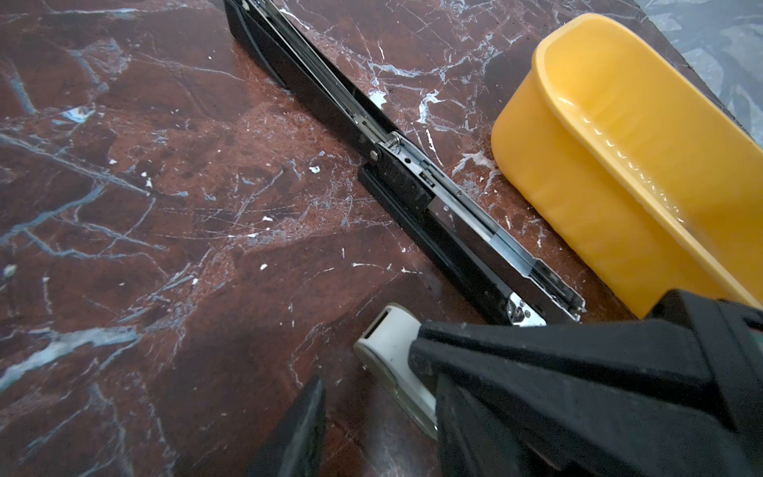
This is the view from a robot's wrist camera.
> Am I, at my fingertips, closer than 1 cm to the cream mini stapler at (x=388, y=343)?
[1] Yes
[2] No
[2] No
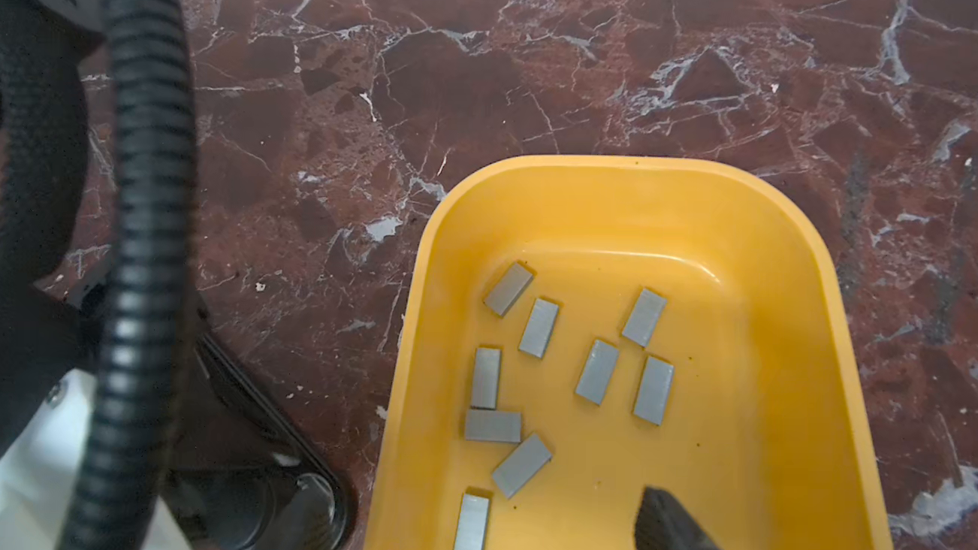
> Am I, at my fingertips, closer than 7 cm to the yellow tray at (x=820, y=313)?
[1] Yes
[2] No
[2] No
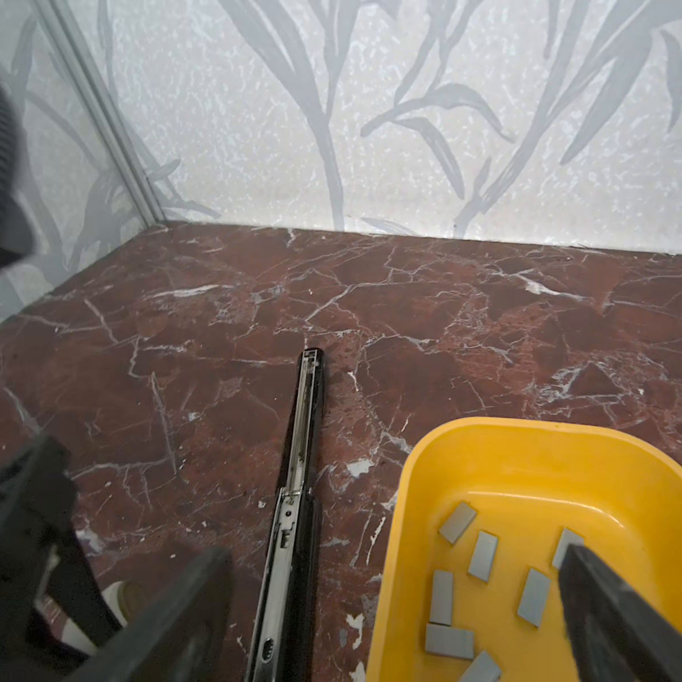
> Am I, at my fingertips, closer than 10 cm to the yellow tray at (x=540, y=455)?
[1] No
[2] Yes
[1] No
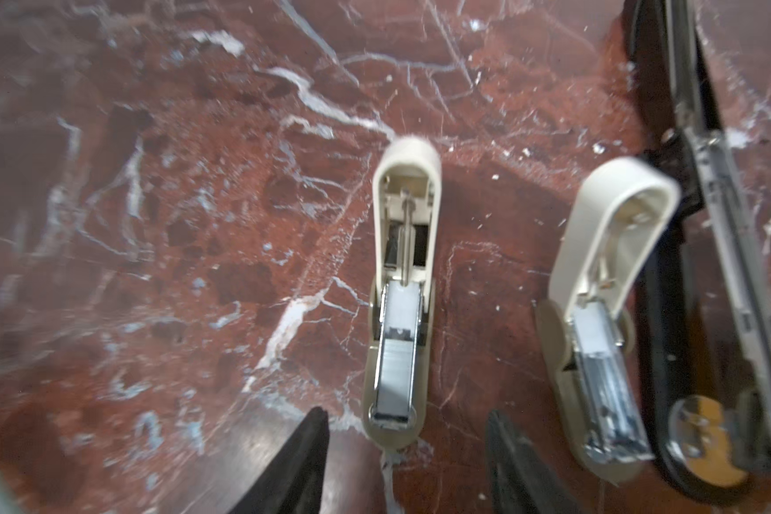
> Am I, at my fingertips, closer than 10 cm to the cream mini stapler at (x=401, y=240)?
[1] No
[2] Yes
[2] Yes
